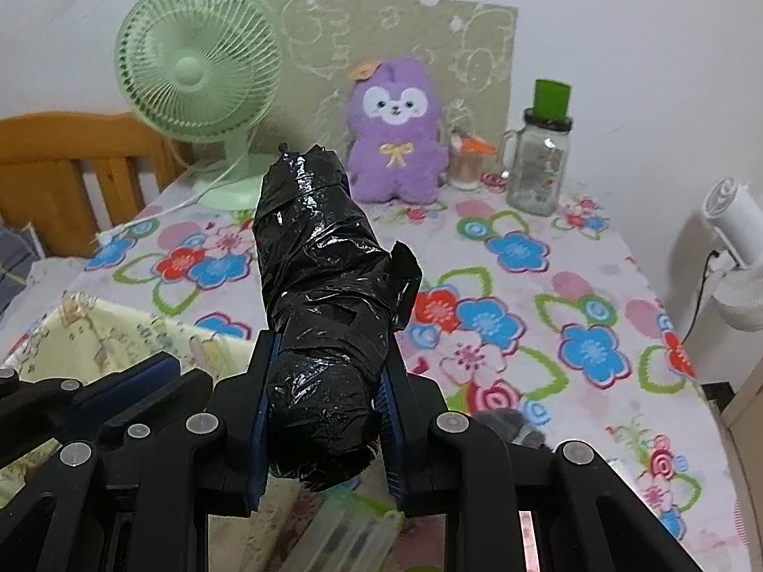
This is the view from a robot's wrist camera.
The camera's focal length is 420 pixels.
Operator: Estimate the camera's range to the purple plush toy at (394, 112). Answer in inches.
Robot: 21.7 in
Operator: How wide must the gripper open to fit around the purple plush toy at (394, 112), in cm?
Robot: 12.1 cm
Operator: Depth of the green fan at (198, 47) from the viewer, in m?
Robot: 0.421 m
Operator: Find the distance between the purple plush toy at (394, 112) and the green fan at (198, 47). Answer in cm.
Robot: 27.4 cm
